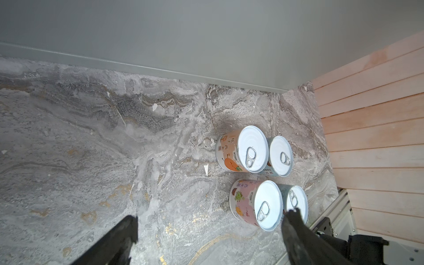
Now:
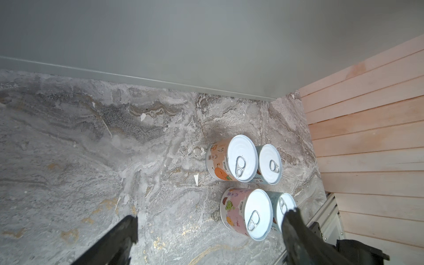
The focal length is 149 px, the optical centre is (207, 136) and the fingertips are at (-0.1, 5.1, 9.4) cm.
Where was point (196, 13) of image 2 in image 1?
out of view
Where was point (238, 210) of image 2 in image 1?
[247, 200]
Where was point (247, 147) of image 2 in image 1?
[257, 138]
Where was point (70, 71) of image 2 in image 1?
[86, 62]
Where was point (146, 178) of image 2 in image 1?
[158, 166]
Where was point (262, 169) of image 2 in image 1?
[273, 161]
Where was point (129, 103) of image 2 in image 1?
[141, 93]
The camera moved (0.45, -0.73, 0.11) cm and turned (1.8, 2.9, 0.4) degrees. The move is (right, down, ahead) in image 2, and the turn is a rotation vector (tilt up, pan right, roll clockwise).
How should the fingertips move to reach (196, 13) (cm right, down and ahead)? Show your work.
In image 1: out of view, so can't triangulate
Depth by eye ≈ 13.7 cm
Right of the camera ≈ -1.1 cm
Down from the camera ≈ -10.6 cm
Offset = (right, down, depth) - fingertips = (-1.1, -10.6, 13.7) - (-0.1, 5.1, 9.4) = (-1.0, -15.7, 4.3) cm
Between the fingers? no
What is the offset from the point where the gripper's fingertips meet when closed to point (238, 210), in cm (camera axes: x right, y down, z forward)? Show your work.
In image 1: (247, 200)
Lens distortion: small
With the camera's turn undone = (247, 200) rotated by (-1.8, -2.9, -0.4) degrees = (240, 205)
Disparity in y = 205 - 210 = -5 px, too small to triangulate
Depth by eye ≈ 24.3 cm
Right of the camera ≈ 5.0 cm
Down from the camera ≈ 11.3 cm
Offset = (right, down, depth) - fingertips = (5.0, 11.3, 24.3) - (-0.1, 5.1, 9.4) = (5.1, 6.2, 14.9) cm
Between the fingers? no
